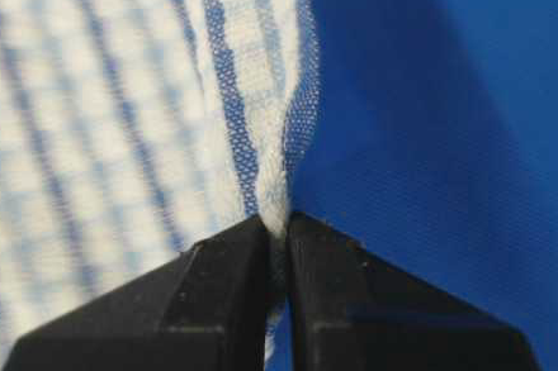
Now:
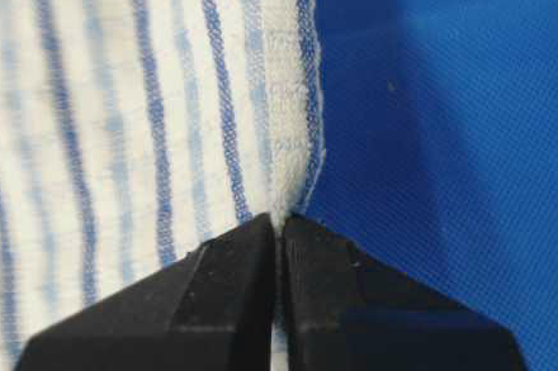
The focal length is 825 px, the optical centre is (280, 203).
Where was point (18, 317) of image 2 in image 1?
out of view
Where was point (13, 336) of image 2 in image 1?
out of view
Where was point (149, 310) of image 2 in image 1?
on the gripper
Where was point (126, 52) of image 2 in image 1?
out of view
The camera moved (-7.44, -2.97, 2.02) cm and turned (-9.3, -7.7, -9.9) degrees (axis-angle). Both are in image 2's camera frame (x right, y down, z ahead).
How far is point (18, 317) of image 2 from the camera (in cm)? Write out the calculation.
Match in image 1: out of view, so can't triangulate
Depth ~ 21.4 cm
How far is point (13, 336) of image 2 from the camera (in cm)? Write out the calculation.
Match in image 1: out of view, so can't triangulate
Depth ~ 21.4 cm
